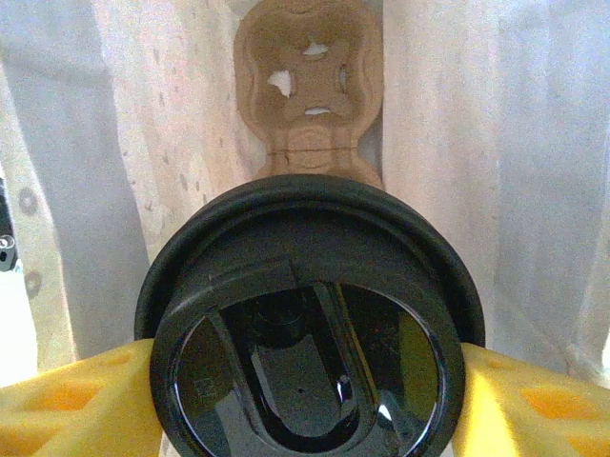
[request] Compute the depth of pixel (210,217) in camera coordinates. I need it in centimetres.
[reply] 8.5 centimetres
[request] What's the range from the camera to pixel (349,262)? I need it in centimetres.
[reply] 7.2 centimetres
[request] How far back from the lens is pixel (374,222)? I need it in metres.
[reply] 0.085 metres
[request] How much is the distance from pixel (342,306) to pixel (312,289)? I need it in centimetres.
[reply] 0.7 centimetres
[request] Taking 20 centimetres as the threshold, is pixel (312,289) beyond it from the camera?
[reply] no
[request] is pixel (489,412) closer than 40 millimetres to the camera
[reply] no
